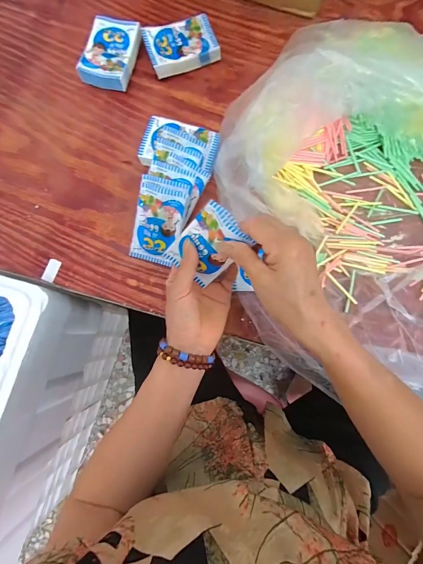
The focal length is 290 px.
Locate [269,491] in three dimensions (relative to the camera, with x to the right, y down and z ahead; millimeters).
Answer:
(60, 216, 303)

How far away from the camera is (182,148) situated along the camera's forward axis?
0.404 metres

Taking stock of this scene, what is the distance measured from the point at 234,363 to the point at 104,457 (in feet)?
2.347

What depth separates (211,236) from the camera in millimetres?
306

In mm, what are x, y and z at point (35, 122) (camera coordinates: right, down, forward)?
(-274, -249, 455)

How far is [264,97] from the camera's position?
0.341m

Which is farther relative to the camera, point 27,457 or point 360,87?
point 27,457

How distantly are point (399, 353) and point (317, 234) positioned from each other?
193mm

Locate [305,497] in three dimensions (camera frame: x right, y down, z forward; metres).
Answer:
(0.111, 0.255, 0.346)

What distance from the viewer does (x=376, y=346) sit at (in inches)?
15.56

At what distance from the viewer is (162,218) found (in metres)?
0.393

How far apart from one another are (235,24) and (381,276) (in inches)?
18.54

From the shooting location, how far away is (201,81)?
1.522 ft

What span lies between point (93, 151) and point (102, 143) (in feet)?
0.064

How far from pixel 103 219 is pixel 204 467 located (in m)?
0.365

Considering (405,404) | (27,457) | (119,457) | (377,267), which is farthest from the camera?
(27,457)

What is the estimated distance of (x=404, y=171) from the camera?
444 mm

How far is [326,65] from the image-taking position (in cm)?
34.5

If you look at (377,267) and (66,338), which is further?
(66,338)

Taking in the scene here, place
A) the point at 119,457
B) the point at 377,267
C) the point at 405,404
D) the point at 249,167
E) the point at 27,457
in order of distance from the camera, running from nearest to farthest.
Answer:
the point at 405,404, the point at 119,457, the point at 249,167, the point at 377,267, the point at 27,457

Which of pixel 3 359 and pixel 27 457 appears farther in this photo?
pixel 27 457

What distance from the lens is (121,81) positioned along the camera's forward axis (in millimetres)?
442

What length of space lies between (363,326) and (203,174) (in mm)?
305
